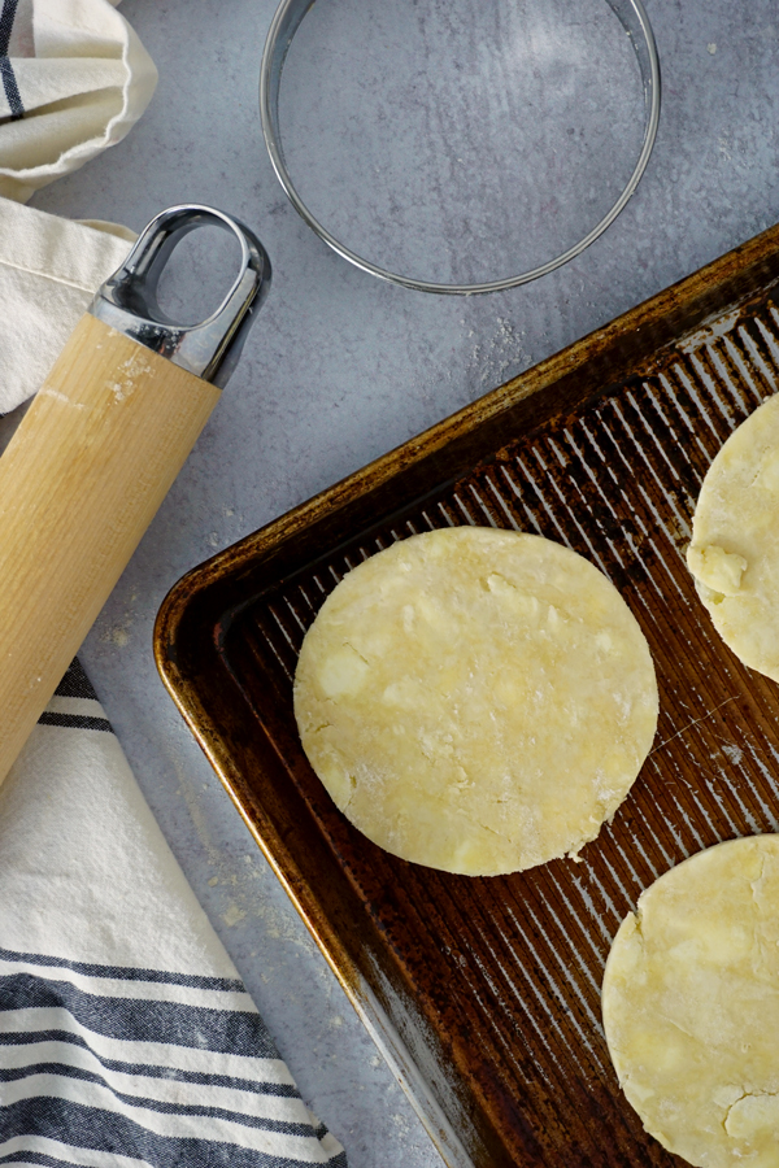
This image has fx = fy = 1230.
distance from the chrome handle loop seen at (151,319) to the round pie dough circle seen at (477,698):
163 millimetres
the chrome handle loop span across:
46 millimetres
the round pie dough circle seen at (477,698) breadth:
124 millimetres
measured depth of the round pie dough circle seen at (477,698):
418 millimetres
